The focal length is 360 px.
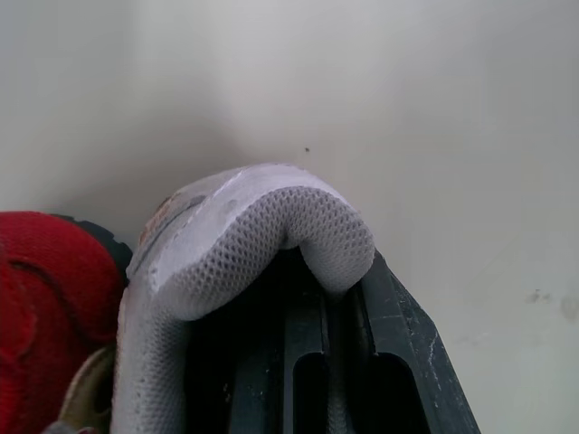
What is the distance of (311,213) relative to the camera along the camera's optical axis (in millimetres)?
62

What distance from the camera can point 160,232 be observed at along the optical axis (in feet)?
0.231

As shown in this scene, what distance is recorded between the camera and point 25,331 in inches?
2.47

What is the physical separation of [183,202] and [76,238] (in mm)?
28

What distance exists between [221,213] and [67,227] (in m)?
0.044

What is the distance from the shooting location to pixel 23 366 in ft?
0.199

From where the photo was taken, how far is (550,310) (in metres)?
0.118

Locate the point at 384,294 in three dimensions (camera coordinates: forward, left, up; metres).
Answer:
(0.066, -0.017, -0.014)

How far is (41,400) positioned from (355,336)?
2.20 inches

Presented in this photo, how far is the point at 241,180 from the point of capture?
0.214 ft

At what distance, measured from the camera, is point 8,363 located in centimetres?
6.1

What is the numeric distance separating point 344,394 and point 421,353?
16 mm

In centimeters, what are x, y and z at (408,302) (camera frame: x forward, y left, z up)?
(6.6, -2.2, -1.6)

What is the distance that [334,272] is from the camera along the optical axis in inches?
2.59

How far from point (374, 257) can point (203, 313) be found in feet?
0.117

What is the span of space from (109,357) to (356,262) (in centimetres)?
5.3

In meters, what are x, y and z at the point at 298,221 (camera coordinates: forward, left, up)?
(0.061, -0.001, -0.001)

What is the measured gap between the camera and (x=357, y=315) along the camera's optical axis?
63 mm
